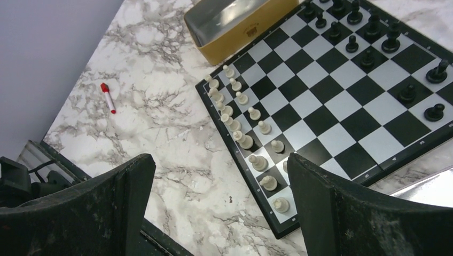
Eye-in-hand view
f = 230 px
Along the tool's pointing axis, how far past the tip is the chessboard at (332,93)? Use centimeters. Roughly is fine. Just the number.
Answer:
15
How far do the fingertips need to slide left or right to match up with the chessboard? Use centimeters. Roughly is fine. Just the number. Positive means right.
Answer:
14
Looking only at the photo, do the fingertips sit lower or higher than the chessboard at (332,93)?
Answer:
lower
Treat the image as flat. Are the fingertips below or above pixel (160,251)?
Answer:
above
